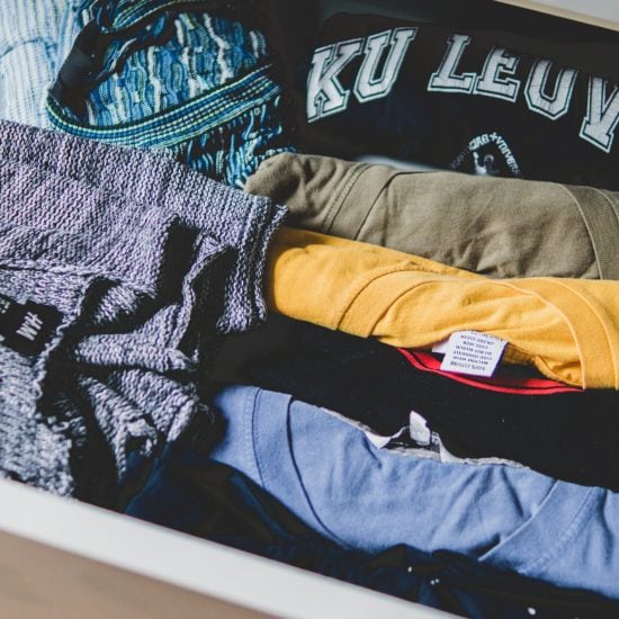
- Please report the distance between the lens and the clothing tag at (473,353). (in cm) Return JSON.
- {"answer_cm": 66.4}
